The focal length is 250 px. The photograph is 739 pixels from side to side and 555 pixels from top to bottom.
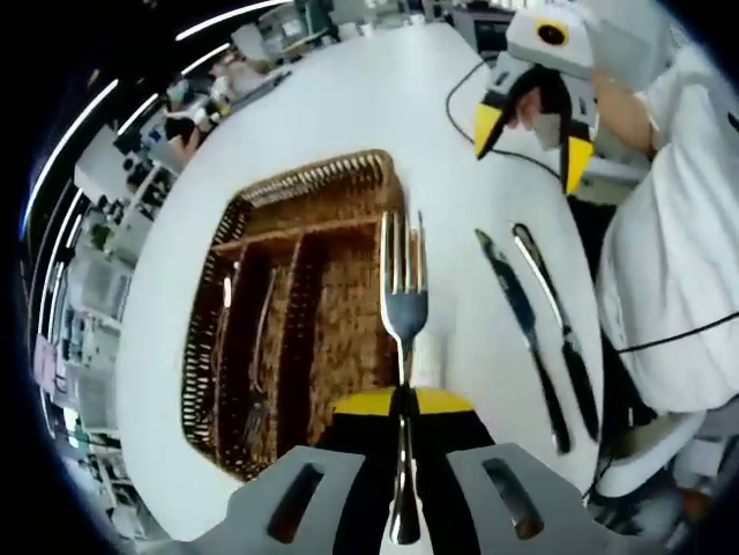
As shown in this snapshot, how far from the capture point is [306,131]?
395 mm

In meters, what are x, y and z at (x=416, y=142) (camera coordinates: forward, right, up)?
(0.297, 0.032, 0.197)

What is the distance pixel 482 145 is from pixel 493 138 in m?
0.016

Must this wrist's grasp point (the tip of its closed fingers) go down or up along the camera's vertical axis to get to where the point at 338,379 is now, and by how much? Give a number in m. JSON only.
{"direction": "down", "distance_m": 0.033}

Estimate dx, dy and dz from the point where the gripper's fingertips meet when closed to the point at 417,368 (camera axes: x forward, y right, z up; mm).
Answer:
(70, 23, -18)

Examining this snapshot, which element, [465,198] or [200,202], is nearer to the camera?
[465,198]

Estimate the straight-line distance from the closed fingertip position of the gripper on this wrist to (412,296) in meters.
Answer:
0.048

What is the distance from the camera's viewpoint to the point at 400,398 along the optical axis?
0.329 feet

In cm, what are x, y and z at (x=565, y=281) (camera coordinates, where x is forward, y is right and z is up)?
(18.6, 15.9, 0.3)

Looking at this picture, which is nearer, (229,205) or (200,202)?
(229,205)

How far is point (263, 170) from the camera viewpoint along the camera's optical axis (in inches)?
14.85

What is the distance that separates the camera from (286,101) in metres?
0.539

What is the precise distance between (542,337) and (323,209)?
0.884 feet

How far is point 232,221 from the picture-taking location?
289 millimetres

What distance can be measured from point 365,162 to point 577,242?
244 mm

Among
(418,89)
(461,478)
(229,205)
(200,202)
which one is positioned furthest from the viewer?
(200,202)

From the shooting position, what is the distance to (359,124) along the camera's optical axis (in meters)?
0.353

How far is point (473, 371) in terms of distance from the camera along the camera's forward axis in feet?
0.597

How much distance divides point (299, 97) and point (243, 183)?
0.368 metres

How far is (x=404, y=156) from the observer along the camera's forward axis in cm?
29.0

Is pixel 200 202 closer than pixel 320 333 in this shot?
No

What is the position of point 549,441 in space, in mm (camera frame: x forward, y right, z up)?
(141, 130, -129)

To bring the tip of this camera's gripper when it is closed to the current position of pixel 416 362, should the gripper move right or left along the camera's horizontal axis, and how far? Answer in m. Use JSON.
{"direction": "right", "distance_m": 0.022}

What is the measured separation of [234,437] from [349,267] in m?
0.225

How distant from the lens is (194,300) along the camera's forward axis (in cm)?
23.1

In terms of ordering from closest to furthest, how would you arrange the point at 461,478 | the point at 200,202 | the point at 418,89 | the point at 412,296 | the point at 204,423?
1. the point at 461,478
2. the point at 412,296
3. the point at 204,423
4. the point at 418,89
5. the point at 200,202

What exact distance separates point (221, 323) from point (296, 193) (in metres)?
0.199
